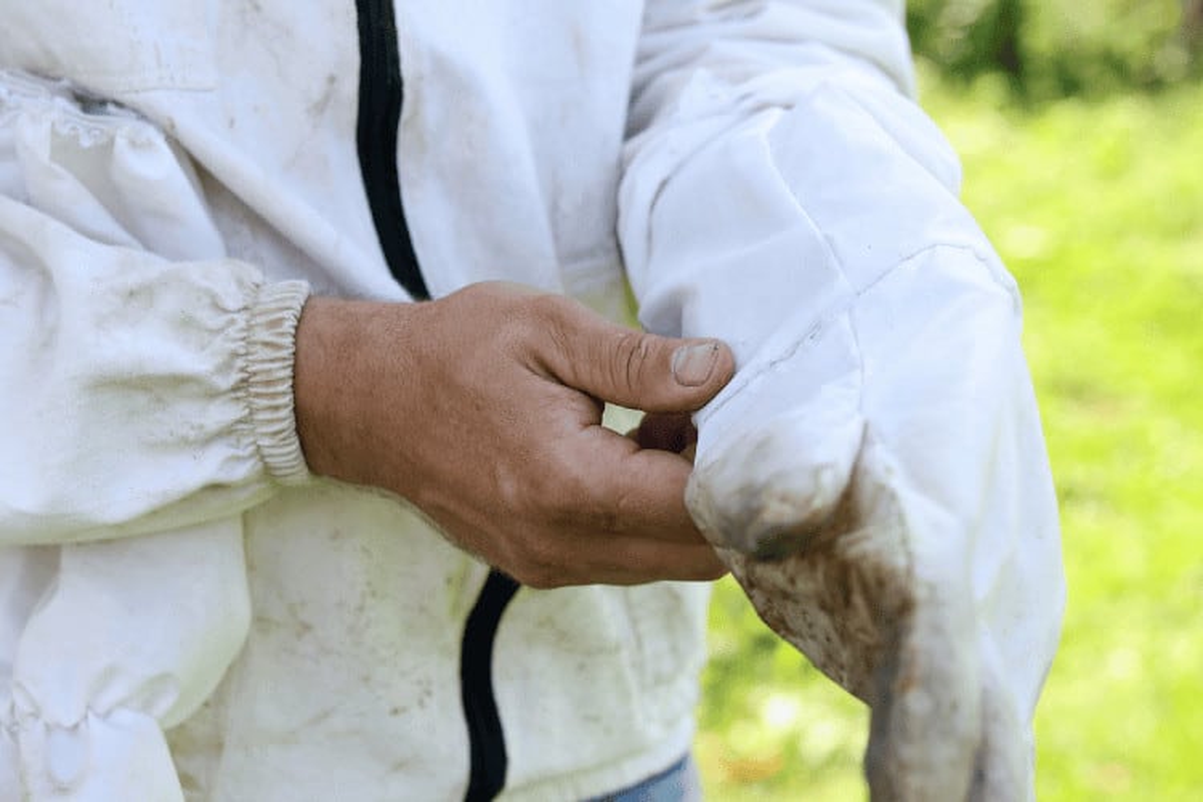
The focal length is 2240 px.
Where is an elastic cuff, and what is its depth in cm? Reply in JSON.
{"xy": [275, 379], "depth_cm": 81.6}
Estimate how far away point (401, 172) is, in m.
0.862
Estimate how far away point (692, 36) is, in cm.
93.4
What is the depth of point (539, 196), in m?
0.882
